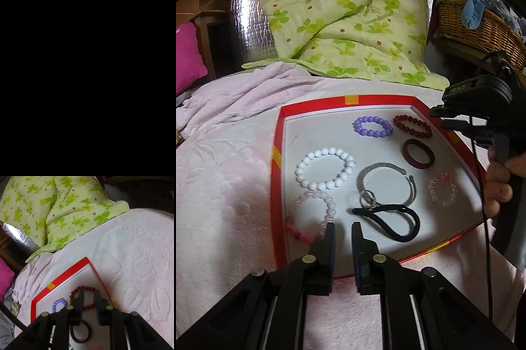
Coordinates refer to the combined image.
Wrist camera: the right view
Estimate how far the silver cuff at column 387, row 183 lies from the red-rimmed white tray at column 315, row 103 in the physical scene. Answer in a sentence.
Measured point to point, the red-rimmed white tray at column 315, row 103 and the silver cuff at column 387, row 183 are 186 millimeters apart.
Does the red-rimmed white tray at column 315, row 103 fall at a range of less than 400 millimeters from the camera?
Yep.
If I'm looking through this camera, how far away is pixel column 387, row 184? Answer in a sentence.
The distance between the lens and pixel column 387, row 184 is 181 millimeters.
So which is further, pixel column 416, row 199 or pixel column 416, row 140? Answer in a sentence.
Measured from the camera, the farther of pixel column 416, row 199 and pixel column 416, row 140 is pixel column 416, row 140.
Give me the range from the camera to the silver cuff at column 387, row 183. Answer in a sentence.
The z-distance from the camera to the silver cuff at column 387, row 183 is 182 millimeters.
What's farther from the viewpoint: pixel column 383, row 139 or pixel column 331, row 175? Answer in a sentence.
Comparing how far pixel column 383, row 139 and pixel column 331, row 175 are from the camera, the farther is pixel column 383, row 139.
